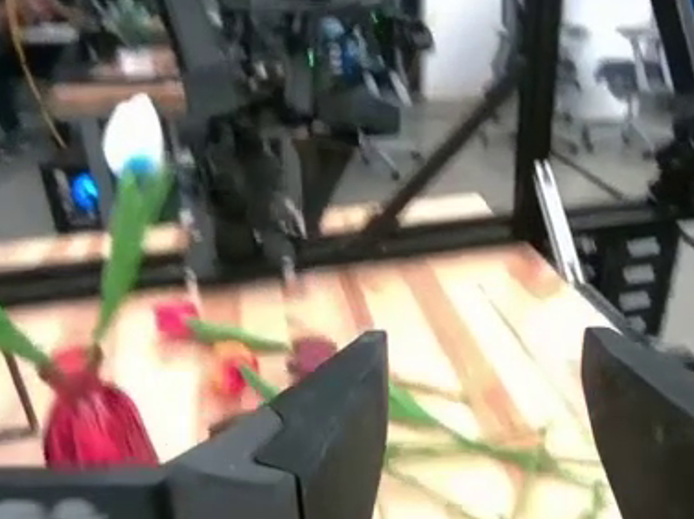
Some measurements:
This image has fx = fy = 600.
<question>In the camera on the hand, the red vase @ (92, 422) is how much up or down from the gripper center line in cm? Digits only. Count up as positive.</question>
<answer>-17.2</answer>
<question>How far does the hand need to go straight ahead to be even with the red vase @ (92, 422) in cm? Digits only.</question>
<answer>21.5</answer>
<question>The red vase @ (92, 422) left of the gripper?</question>
<answer>yes</answer>
